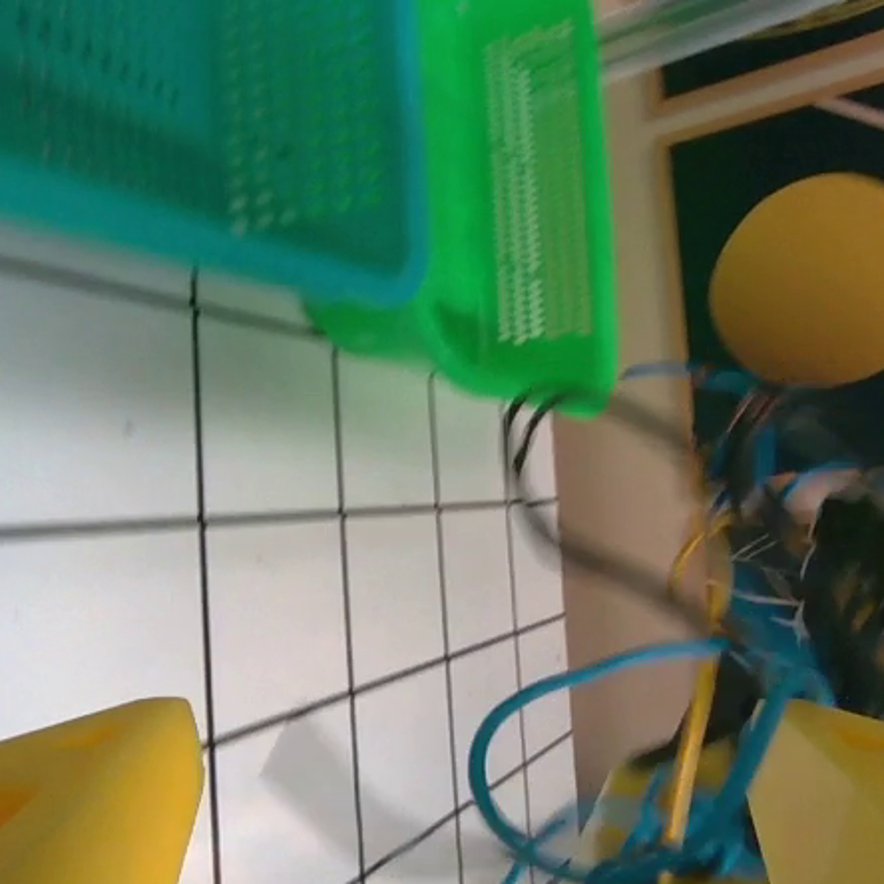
How much space is there between your fingertips and the teal basket at (216,116)? [m] A rough figure will do.
0.36

